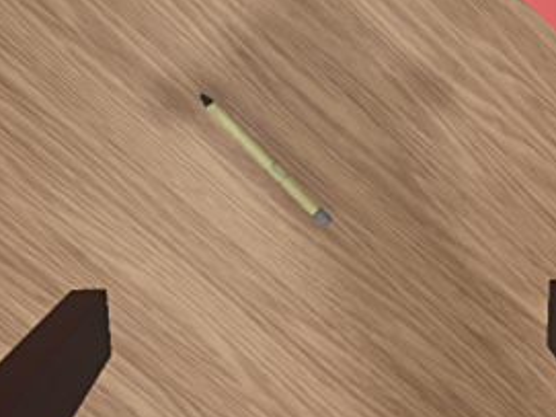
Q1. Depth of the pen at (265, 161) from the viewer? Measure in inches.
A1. Looks like 16.8 inches.

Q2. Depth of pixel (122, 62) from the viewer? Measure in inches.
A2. Looks like 16.6 inches.

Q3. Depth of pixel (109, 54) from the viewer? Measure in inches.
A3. Looks like 16.5 inches.

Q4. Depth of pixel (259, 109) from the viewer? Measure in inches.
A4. Looks like 16.8 inches.

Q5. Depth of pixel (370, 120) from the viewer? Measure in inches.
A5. Looks like 16.9 inches.

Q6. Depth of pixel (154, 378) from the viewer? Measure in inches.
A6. Looks like 18.3 inches.

